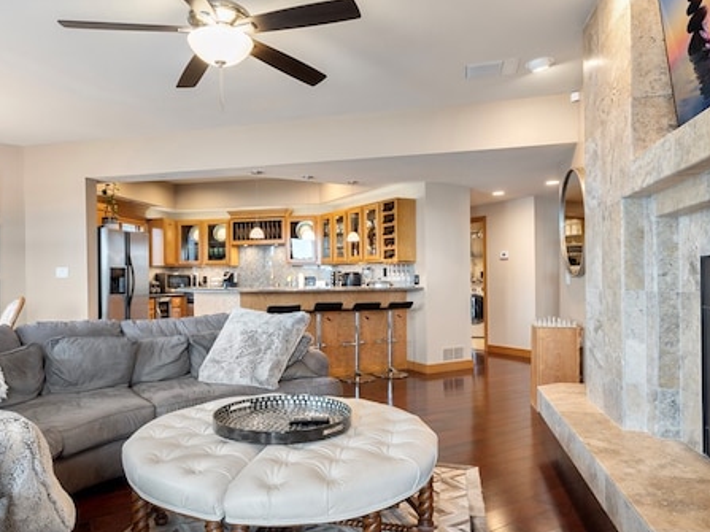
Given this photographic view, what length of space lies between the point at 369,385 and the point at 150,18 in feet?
13.2

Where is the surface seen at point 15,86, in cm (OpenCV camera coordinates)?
(-274, -145, 374)

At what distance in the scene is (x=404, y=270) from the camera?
6.63 m

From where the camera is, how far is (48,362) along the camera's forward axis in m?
2.92

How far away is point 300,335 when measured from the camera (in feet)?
11.3

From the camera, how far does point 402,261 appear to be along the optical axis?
6314mm

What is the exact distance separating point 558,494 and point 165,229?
25.7ft

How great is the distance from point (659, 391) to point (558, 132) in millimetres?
2706

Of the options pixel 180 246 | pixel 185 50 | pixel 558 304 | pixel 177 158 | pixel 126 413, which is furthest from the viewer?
pixel 180 246

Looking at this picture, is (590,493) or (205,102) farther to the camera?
(205,102)

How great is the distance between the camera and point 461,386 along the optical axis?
5.25 metres

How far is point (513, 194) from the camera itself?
23.2ft

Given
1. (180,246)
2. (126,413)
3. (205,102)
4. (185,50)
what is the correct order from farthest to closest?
(180,246), (205,102), (185,50), (126,413)

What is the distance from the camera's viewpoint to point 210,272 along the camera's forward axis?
29.9 ft

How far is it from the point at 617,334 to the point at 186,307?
743 centimetres

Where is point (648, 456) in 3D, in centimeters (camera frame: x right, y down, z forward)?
(125, 82, 219)

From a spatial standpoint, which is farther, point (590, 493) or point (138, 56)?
point (138, 56)

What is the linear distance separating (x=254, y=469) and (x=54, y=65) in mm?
3390

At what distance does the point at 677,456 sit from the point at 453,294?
423 centimetres

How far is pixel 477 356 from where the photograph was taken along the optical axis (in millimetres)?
7266

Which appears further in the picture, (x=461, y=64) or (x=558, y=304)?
(x=558, y=304)

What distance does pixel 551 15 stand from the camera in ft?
10.1

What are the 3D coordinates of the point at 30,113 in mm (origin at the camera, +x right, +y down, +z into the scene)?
(-3026, -1421, 4337)
